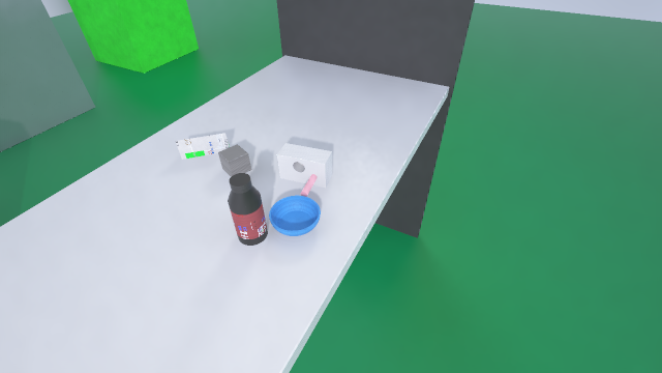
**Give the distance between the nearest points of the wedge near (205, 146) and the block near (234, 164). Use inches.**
about 1.8 inches

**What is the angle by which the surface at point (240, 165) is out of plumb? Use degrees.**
about 0 deg

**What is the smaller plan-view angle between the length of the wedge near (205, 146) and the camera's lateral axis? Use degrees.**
about 17 deg

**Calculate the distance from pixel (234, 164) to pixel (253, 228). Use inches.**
about 7.2 inches

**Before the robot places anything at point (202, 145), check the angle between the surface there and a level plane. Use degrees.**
about 90 deg

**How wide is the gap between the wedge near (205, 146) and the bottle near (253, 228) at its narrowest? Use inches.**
about 9.0 inches

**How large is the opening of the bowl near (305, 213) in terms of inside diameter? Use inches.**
about 3.1 inches

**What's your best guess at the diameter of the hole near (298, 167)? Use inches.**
about 0.9 inches

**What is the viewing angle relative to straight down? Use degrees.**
about 49 deg

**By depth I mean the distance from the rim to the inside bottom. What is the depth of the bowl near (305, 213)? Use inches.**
about 0.9 inches

